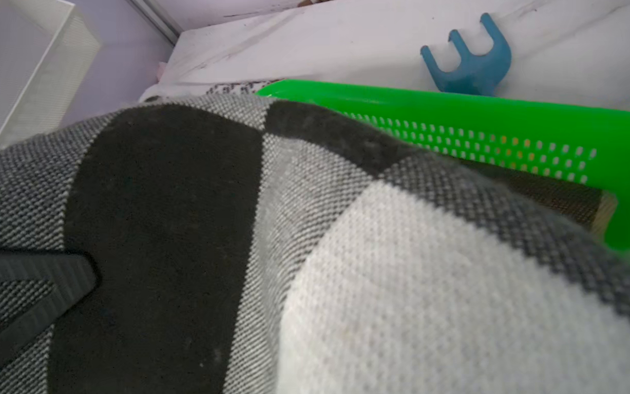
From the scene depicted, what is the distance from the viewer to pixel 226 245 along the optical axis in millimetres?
156

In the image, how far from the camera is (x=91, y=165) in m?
0.165

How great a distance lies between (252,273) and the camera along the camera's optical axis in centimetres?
15.1

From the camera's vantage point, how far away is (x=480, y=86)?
341mm

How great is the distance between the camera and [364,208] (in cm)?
8.2

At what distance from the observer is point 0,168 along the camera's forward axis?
16.1 centimetres

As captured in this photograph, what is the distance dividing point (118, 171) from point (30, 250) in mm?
49

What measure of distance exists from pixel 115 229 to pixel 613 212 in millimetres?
284

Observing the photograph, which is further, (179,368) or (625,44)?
(625,44)

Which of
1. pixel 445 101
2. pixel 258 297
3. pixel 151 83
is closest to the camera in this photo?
pixel 258 297

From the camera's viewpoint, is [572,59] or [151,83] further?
[151,83]

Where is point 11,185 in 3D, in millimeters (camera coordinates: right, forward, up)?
(-134, 157, 4)

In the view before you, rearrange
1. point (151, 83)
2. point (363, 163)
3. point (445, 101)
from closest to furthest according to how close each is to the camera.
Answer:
point (363, 163) < point (445, 101) < point (151, 83)

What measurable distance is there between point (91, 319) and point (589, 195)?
29.6cm

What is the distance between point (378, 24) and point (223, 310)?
414 millimetres

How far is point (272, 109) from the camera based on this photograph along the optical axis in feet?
0.454

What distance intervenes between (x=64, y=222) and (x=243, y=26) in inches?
21.19

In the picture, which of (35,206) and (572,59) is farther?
(572,59)

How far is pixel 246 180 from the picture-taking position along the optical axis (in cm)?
14.7

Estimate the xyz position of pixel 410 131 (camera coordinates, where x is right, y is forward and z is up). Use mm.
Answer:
(78, 284, 48)

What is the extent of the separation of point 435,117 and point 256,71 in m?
0.363

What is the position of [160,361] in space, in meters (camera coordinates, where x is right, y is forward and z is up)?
(-0.075, 0.164, -0.076)

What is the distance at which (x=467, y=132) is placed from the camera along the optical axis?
0.833 ft
